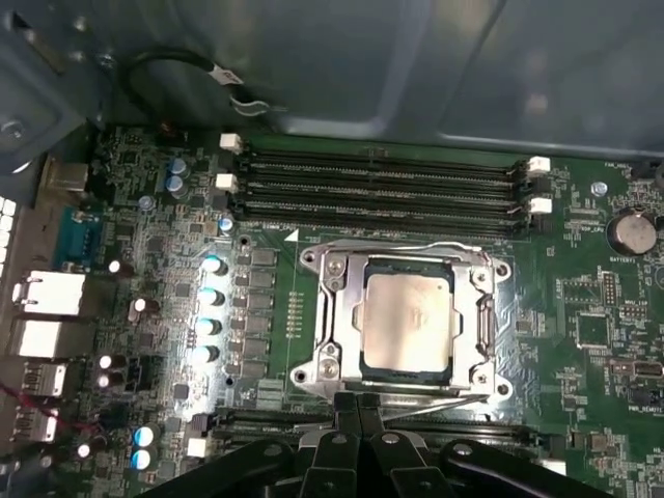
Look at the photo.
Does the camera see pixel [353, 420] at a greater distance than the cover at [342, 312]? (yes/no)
no
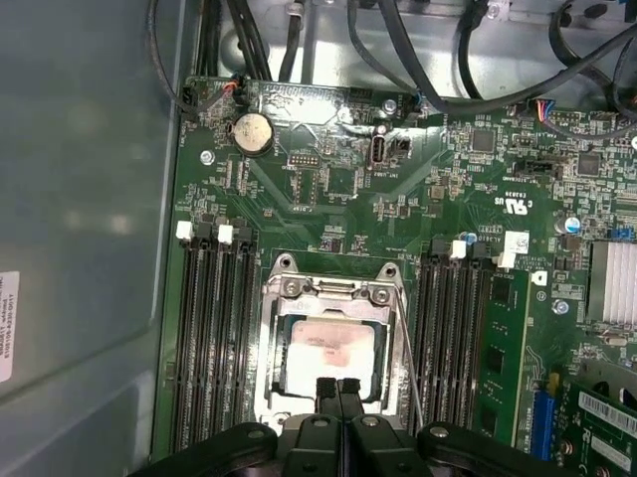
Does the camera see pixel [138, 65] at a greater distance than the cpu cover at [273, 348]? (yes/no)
no
